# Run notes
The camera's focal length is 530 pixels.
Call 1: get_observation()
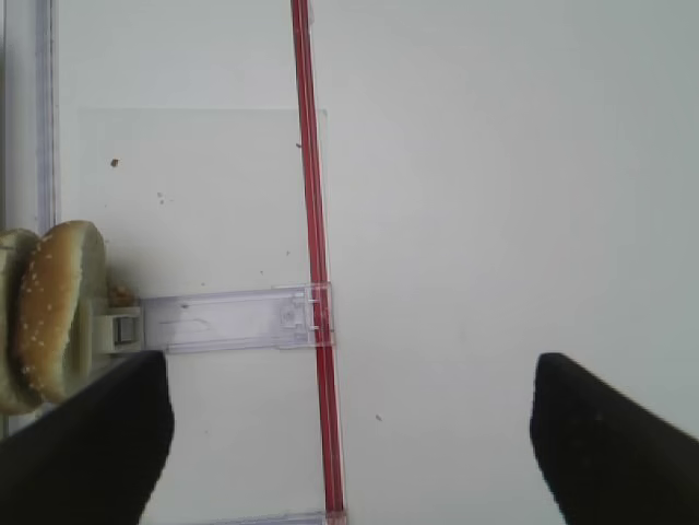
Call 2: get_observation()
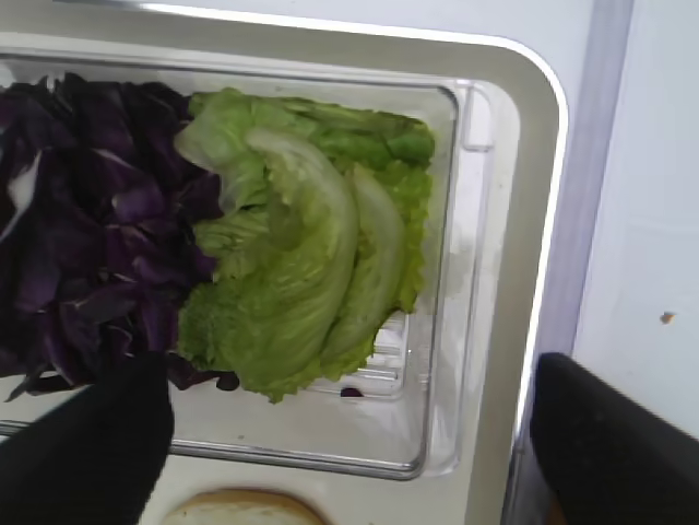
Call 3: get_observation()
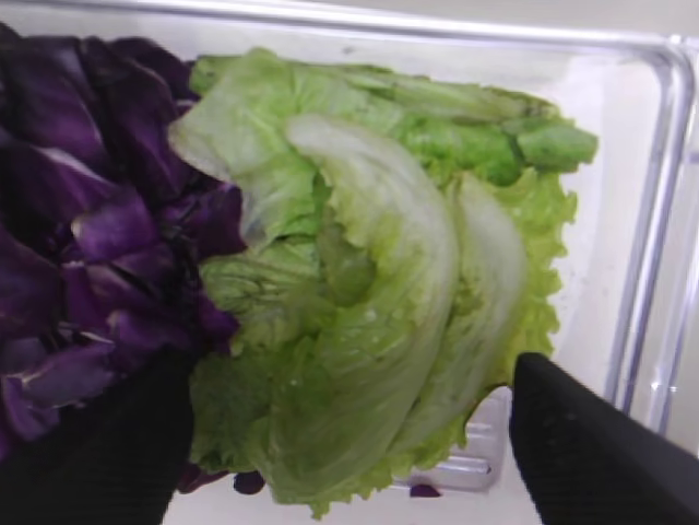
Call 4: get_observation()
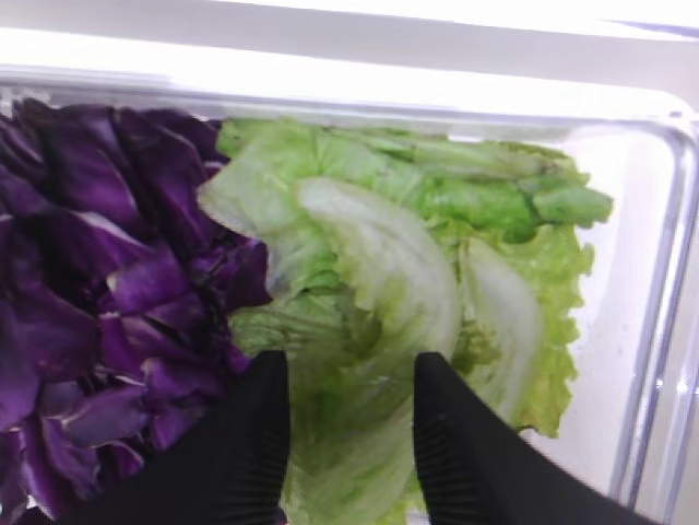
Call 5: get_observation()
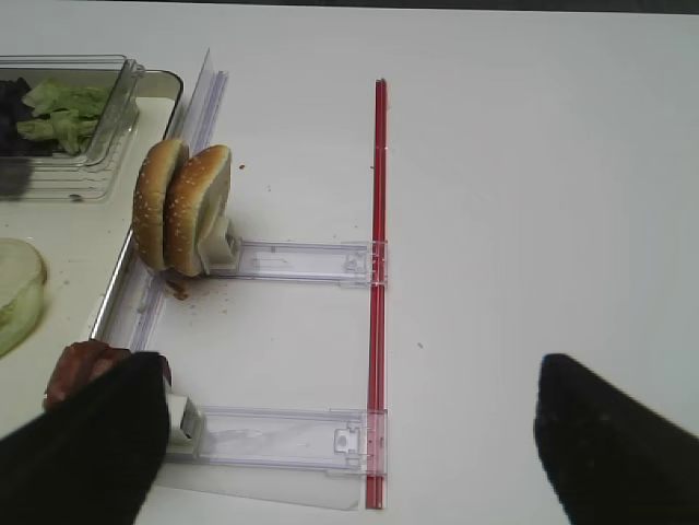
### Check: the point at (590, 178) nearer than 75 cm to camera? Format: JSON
{"result": true}

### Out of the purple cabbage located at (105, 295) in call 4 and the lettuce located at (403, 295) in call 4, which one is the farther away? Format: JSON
{"result": "purple cabbage"}

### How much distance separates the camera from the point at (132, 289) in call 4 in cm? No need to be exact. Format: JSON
{"result_cm": 14}

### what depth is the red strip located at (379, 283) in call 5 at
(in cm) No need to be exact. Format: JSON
{"result_cm": 40}

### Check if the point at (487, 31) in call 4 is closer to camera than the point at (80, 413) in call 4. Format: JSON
{"result": true}

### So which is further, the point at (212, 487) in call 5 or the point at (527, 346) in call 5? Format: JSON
{"result": "point at (527, 346) in call 5"}

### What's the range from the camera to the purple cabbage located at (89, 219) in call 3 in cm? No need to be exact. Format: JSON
{"result_cm": 13}

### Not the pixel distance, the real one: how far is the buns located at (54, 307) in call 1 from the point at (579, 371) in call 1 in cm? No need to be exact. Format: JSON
{"result_cm": 22}

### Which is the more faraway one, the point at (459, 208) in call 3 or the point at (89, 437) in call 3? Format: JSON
{"result": "point at (459, 208) in call 3"}

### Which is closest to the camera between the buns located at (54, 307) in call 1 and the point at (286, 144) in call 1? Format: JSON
{"result": "buns located at (54, 307) in call 1"}

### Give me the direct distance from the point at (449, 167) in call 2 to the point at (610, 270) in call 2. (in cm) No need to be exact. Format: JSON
{"result_cm": 10}

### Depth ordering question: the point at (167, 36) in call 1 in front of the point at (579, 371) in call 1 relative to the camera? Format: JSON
{"result": false}

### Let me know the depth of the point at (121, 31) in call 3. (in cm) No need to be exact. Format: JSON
{"result_cm": 12}

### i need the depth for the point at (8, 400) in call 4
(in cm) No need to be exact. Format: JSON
{"result_cm": 15}

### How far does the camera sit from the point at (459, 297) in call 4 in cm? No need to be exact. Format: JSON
{"result_cm": 12}

